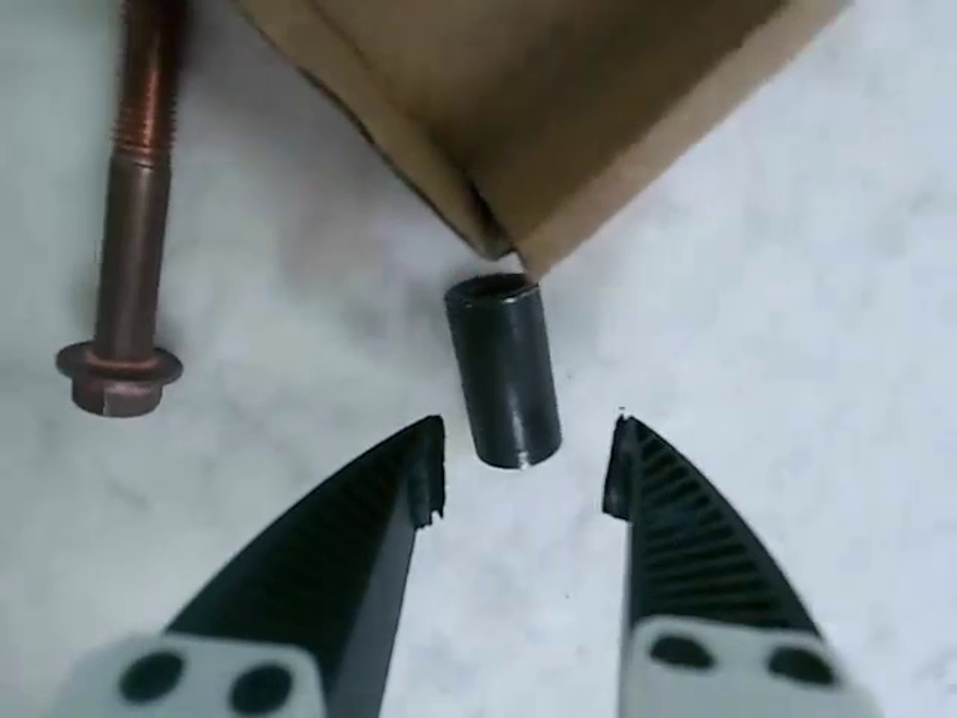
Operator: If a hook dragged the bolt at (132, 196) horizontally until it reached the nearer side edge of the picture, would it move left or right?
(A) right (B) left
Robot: B
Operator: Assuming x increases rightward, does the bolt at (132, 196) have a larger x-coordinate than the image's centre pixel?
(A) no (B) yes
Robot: A
